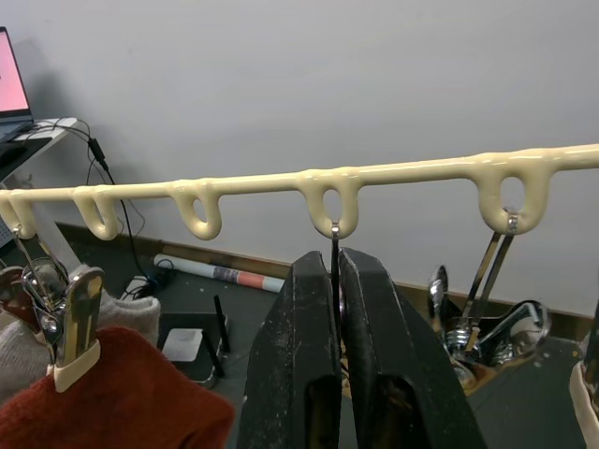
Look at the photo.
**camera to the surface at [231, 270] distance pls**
Approximately 43.8 inches.

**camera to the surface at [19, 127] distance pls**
Approximately 36.3 inches.

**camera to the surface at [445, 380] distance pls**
Approximately 2.4 inches.

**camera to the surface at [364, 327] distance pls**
Approximately 2.7 inches.

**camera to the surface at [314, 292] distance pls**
Approximately 3.0 inches.

